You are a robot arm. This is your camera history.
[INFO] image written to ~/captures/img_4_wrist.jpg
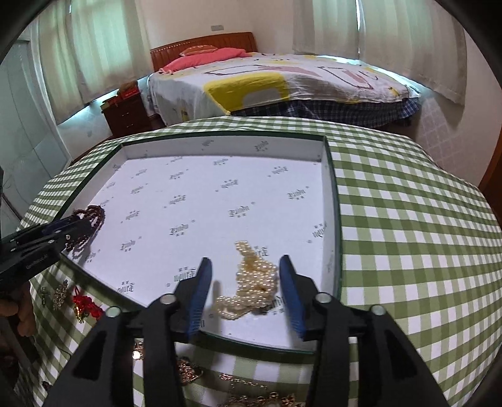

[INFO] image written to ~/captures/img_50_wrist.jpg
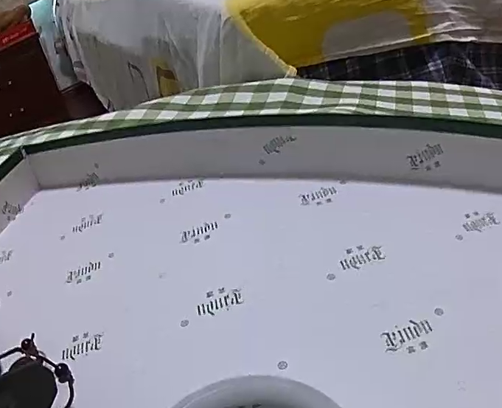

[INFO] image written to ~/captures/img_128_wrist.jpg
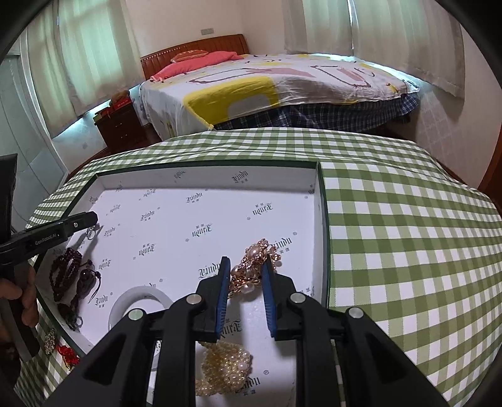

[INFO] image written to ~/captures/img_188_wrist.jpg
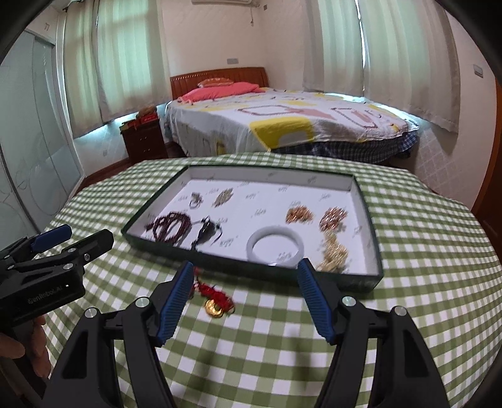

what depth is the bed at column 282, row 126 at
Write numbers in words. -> fifty-two centimetres
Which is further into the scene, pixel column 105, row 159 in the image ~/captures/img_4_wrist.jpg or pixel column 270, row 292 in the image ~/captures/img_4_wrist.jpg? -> pixel column 105, row 159 in the image ~/captures/img_4_wrist.jpg
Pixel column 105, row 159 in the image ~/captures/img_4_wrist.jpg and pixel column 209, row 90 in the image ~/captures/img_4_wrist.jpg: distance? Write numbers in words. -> twenty-six centimetres
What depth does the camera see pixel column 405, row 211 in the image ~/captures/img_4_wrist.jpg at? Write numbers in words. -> fifteen centimetres
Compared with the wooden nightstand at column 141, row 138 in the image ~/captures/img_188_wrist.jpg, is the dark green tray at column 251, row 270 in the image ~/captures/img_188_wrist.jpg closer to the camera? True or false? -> true
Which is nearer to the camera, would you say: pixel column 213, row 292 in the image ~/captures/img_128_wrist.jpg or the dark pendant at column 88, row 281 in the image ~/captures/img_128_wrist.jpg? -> pixel column 213, row 292 in the image ~/captures/img_128_wrist.jpg
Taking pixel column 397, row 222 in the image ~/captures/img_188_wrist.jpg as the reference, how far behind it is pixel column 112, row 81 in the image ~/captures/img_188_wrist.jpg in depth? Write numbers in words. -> one hundred sixteen centimetres
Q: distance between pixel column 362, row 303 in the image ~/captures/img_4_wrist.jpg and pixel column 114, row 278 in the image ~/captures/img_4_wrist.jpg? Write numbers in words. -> twenty-one centimetres
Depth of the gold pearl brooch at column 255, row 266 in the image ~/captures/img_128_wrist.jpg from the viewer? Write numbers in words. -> thirteen centimetres
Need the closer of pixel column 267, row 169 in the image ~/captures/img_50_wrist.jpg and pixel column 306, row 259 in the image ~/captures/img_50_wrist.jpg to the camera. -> pixel column 306, row 259 in the image ~/captures/img_50_wrist.jpg
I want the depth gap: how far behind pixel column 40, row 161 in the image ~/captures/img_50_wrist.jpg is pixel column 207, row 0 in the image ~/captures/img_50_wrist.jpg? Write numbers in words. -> fourteen centimetres
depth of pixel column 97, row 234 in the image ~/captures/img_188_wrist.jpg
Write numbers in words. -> twelve centimetres
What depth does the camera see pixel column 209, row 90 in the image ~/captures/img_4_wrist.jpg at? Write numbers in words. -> thirty-six centimetres
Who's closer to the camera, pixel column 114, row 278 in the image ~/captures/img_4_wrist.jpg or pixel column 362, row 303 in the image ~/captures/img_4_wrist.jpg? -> pixel column 362, row 303 in the image ~/captures/img_4_wrist.jpg
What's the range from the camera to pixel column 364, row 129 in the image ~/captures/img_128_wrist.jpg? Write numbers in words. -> sixty-five centimetres
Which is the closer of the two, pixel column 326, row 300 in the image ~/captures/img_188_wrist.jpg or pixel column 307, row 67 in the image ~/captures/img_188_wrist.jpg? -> pixel column 326, row 300 in the image ~/captures/img_188_wrist.jpg
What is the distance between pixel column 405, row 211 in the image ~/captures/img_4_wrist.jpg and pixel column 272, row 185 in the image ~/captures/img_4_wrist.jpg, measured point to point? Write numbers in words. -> fifteen centimetres
